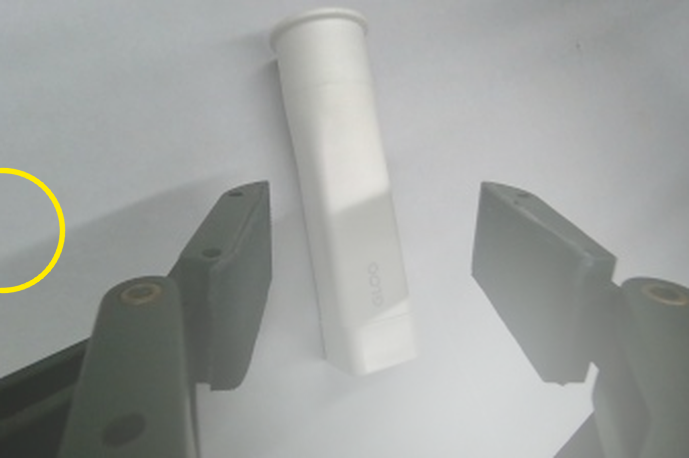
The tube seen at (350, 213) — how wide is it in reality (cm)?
~2.3 cm
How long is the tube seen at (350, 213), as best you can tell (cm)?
~9.0 cm
